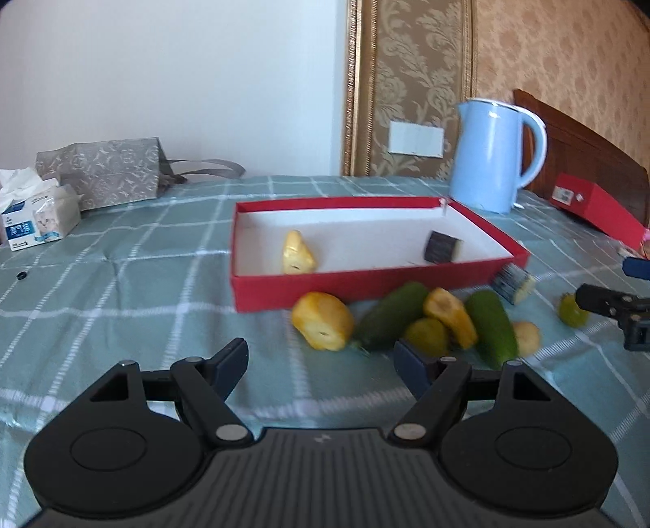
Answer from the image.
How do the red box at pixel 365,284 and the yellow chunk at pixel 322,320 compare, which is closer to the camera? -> The yellow chunk is in front.
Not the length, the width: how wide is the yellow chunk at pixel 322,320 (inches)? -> About 1.8 inches across.
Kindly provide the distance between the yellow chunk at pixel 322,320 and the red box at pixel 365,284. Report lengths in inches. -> I'd say 2.4 inches.
